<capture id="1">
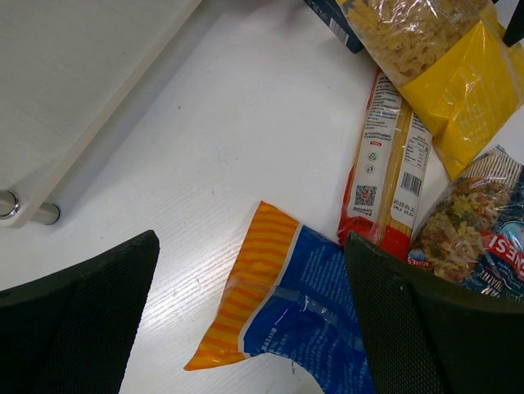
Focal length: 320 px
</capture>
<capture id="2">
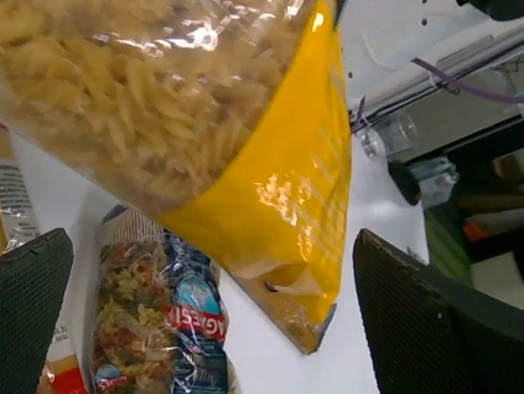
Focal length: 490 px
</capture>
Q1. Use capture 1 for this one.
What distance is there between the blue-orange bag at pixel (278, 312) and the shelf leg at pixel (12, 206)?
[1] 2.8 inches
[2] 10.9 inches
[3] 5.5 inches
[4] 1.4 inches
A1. 2

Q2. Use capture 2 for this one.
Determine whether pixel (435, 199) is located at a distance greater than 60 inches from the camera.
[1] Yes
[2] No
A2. 1

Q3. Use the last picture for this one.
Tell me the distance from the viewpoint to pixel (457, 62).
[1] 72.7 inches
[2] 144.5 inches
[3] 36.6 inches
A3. 3

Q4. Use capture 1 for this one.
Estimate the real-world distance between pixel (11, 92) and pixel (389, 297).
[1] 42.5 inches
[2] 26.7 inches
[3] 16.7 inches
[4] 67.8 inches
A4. 3

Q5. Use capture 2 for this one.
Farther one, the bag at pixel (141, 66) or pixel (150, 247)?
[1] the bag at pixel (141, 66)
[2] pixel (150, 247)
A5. 2

